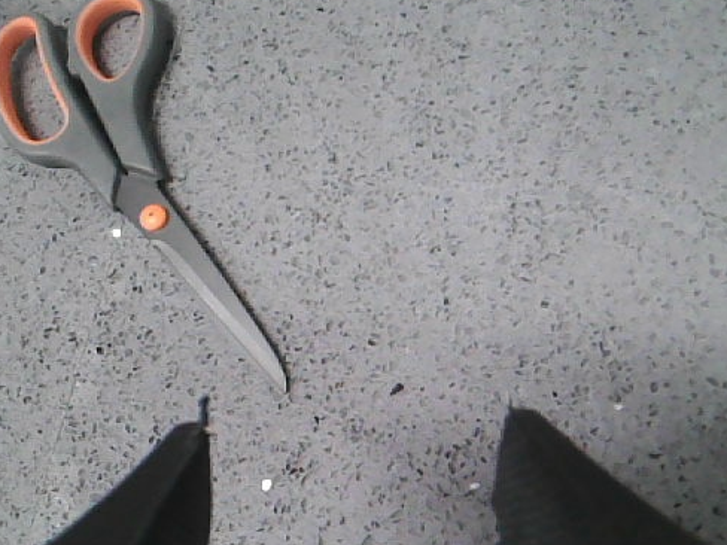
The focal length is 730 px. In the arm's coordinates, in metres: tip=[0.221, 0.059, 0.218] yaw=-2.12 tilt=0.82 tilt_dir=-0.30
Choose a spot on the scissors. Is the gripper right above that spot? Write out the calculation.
Scissors: at (102, 139)
Spot straight below the gripper: (453, 529)
Error right in the image ~ -0.120 m
Error up in the image ~ 0.145 m
Image right, in the arm's axes = (cos(yaw), sin(yaw)) = (cos(-2.12), sin(-2.12)) = (-0.522, -0.853)
Image up, in the arm's axes = (-sin(yaw), cos(yaw)) = (0.853, -0.522)
Move = error right * image right + error up * image up = -0.120 * (-0.522, -0.853) + 0.145 * (0.853, -0.522) = (0.186, 0.027) m
New position = tip + move = (0.221, 0.059) + (0.186, 0.027) = (0.407, 0.086) m
Length of the move = sqrt(0.186**2 + 0.027**2) = 0.188 m
Lined up (within 0.02 m)? 0.188 >= 0.02, so no
